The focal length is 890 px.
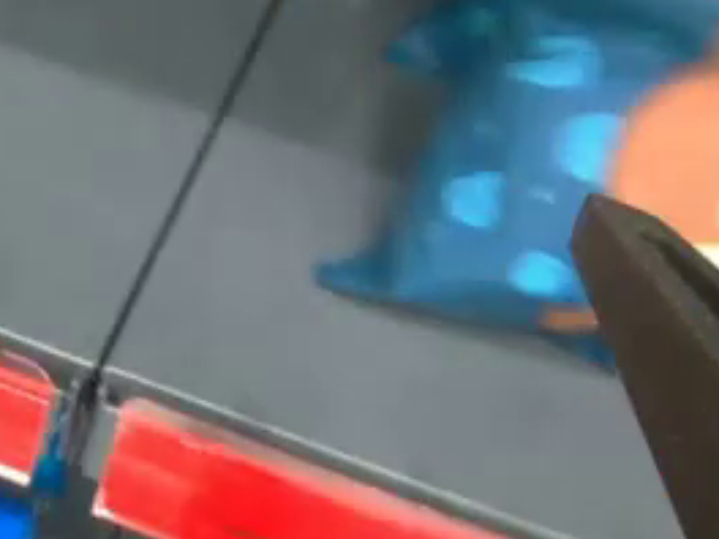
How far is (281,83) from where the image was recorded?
408mm

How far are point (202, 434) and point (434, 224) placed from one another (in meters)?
0.107

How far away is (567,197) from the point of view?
306 mm

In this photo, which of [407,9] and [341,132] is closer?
[341,132]

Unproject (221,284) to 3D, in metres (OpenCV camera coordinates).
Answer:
(-0.050, 0.005, 0.322)

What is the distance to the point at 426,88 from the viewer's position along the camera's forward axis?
43.5 cm

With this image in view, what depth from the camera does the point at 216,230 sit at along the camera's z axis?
1.109ft

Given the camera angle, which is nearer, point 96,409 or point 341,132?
point 96,409

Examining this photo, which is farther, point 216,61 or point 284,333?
point 216,61

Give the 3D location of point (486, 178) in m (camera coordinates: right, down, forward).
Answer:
(0.040, -0.031, 0.312)

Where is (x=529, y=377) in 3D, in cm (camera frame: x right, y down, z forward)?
(5.9, 3.8, 34.0)

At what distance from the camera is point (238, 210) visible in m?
0.348

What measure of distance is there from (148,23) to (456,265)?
0.194 meters

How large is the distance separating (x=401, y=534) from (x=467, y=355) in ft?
0.245

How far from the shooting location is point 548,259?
1.019 ft

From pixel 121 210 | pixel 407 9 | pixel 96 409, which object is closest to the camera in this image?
pixel 96 409

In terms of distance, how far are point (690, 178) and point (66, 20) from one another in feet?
0.865

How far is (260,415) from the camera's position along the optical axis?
29.3 cm

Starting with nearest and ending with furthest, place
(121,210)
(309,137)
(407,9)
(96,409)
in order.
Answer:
(96,409) < (121,210) < (309,137) < (407,9)

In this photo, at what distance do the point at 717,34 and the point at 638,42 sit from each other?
0.84 inches

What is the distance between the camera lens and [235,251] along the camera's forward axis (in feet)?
1.099

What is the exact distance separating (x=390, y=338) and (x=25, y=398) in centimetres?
13.0

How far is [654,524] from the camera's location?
316 mm
